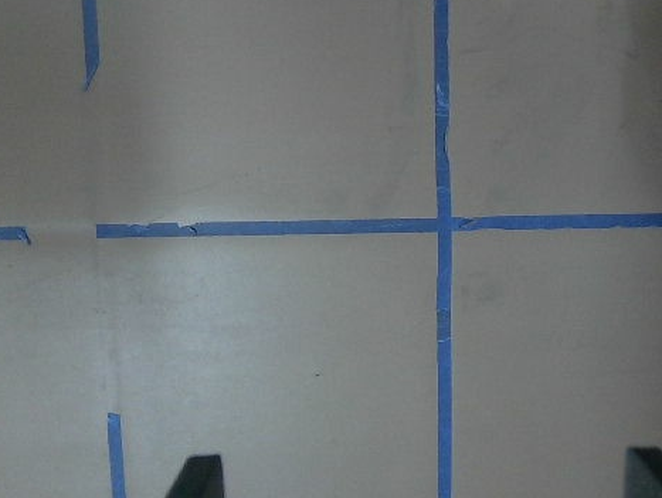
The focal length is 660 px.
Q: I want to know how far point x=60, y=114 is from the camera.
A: Approx. 47 cm
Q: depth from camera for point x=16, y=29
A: Approx. 47 cm
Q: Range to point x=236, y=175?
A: Approx. 47 cm
